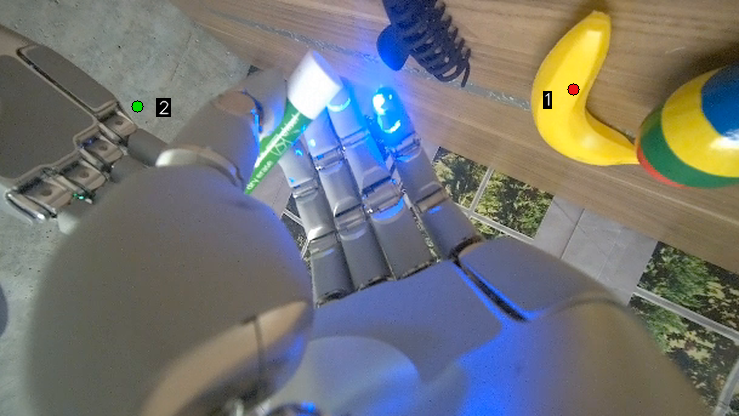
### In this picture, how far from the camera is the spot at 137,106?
about 717 millimetres

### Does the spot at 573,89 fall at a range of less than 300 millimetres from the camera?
yes

